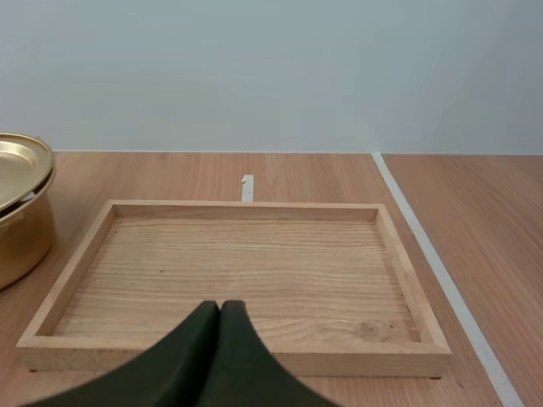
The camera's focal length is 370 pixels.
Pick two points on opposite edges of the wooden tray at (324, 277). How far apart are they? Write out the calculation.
Real size ≈ 25.7 cm
Opposite edges: (54, 285), (422, 291)
Size in the image = √((422 − 54)² + (291 − 285)²) = 368 px
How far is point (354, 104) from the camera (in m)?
0.44
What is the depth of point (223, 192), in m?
0.40
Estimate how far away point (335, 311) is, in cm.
26.2
